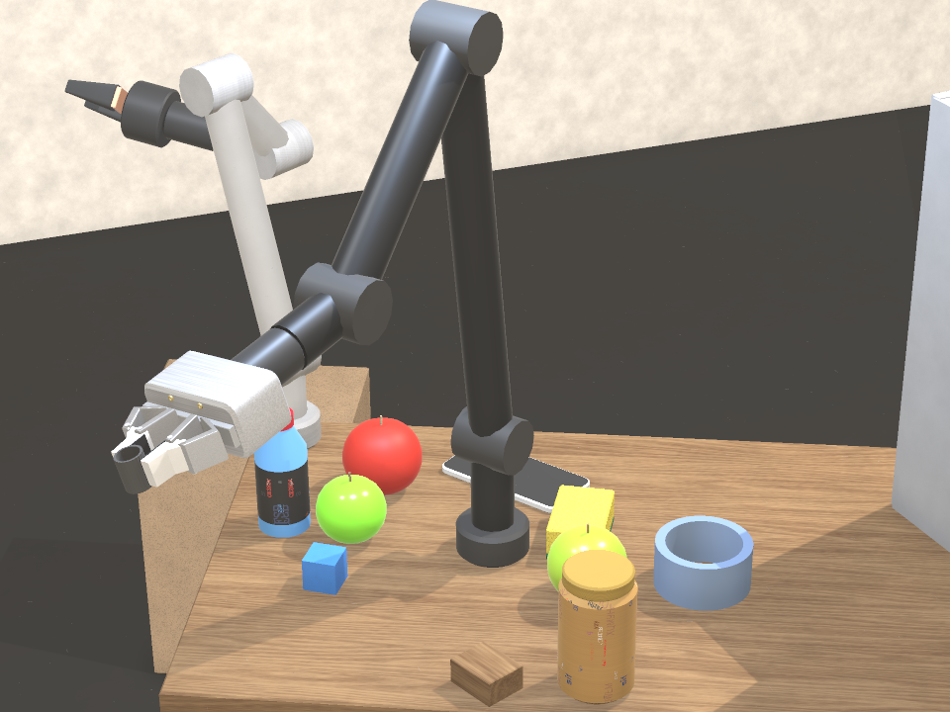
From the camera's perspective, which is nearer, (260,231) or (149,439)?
(149,439)

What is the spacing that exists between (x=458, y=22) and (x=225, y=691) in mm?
645

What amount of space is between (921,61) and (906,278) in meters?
1.07

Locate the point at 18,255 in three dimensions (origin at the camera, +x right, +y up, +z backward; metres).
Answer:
(-1.057, 0.233, -5.018)

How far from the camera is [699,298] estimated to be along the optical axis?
15.754 feet

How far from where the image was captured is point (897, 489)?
2242 millimetres

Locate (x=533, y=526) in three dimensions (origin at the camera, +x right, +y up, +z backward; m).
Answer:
(0.061, -0.176, -2.230)

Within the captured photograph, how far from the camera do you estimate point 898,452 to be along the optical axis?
2225 mm

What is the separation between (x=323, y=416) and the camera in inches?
134.24

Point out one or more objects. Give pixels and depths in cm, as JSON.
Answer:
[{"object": "block", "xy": [487, 673], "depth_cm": 196.3}, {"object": "bottle", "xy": [283, 484], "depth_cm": 218.4}]

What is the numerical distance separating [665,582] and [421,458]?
0.32 meters

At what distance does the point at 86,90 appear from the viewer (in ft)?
7.78

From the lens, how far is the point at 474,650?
1995mm

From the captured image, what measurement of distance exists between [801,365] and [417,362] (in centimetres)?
80.2

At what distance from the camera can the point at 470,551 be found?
215.8 cm

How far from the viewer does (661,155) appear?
5.51 m

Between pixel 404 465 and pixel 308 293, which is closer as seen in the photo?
pixel 308 293

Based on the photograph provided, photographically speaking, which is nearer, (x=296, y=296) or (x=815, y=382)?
(x=296, y=296)
